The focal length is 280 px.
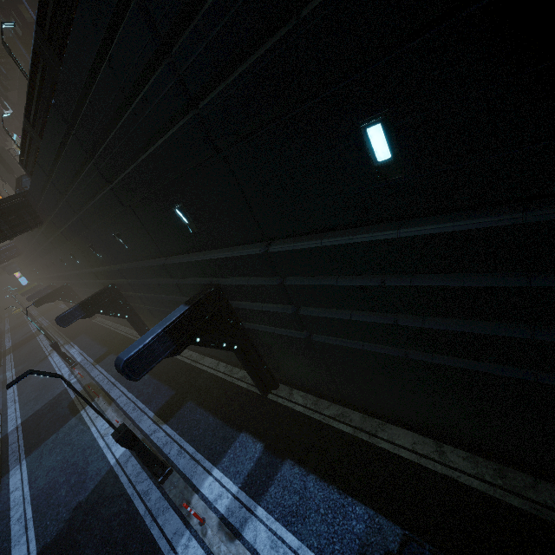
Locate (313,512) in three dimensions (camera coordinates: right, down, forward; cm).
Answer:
(89, 581, 687)

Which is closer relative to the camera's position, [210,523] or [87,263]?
[210,523]

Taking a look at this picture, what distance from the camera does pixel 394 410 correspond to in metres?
7.68

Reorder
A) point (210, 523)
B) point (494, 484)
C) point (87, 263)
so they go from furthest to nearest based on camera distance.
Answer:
point (87, 263), point (210, 523), point (494, 484)

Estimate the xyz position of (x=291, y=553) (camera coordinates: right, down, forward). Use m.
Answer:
(0.33, 6.33, 6.36)

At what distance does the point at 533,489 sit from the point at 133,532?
10485 mm

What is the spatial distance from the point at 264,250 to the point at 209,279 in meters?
3.55

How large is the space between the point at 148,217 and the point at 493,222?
31.9 ft

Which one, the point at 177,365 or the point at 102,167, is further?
the point at 177,365

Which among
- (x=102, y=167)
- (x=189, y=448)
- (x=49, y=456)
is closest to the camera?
(x=102, y=167)

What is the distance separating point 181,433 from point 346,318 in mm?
8868

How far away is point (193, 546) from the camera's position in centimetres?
737

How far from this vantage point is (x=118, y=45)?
5617mm

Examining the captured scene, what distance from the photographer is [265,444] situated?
9016 millimetres

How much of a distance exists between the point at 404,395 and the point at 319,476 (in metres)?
3.22

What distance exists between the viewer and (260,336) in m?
9.47

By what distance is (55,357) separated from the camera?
26.0 metres

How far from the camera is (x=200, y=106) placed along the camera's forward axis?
5.29m

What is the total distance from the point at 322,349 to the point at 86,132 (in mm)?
9578

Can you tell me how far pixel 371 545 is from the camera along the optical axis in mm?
5918

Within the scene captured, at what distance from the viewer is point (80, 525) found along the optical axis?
9.37 meters

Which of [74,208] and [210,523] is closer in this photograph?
[210,523]

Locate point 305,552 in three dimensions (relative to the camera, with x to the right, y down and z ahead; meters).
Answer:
(0.64, 6.22, 6.27)
